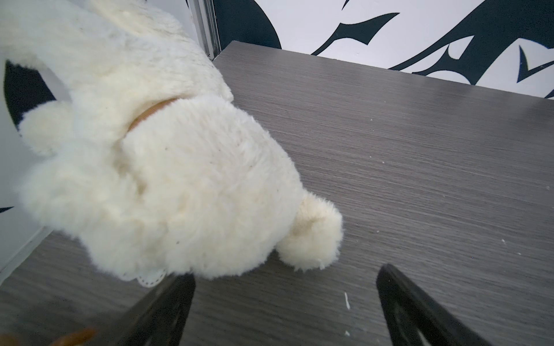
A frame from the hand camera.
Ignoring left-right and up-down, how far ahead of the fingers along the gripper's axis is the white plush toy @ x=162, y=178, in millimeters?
About 10 mm

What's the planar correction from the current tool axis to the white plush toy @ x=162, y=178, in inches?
2.0 in to the left / 1.8 in up

